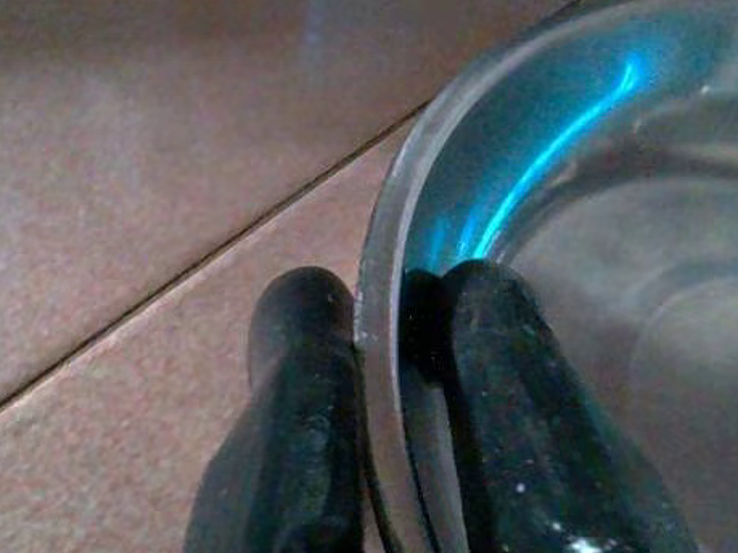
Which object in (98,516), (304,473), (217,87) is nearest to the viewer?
(304,473)

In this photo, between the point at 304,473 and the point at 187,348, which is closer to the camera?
the point at 304,473

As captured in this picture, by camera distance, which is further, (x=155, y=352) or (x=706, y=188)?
(x=706, y=188)

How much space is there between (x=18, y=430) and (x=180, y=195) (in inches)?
2.16

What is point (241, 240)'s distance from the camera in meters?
0.130

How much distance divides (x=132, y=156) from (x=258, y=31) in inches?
2.18

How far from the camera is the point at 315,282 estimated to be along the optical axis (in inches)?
3.78

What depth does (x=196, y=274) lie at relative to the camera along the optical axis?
12.3 centimetres

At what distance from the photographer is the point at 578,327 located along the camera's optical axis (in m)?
0.130

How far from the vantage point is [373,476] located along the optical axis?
74 millimetres

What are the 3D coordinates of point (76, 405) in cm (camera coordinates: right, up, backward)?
(-4.7, -2.1, -10.4)

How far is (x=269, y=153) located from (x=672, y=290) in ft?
0.306

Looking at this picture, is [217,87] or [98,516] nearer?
[98,516]

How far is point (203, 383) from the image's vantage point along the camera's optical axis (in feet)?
0.362

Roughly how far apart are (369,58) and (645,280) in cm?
8.9

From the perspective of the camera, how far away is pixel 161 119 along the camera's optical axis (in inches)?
5.63

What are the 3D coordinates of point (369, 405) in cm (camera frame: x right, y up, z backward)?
(0.0, -1.5, -7.7)

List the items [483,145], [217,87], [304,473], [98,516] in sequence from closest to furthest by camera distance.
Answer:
[304,473], [98,516], [483,145], [217,87]

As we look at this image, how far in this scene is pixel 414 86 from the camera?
0.541ft

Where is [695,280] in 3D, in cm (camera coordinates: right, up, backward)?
(7.2, -0.1, -14.4)

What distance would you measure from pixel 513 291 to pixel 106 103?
0.104 meters

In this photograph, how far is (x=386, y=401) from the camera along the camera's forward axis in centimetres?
7.9

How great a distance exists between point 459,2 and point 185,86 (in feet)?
0.310
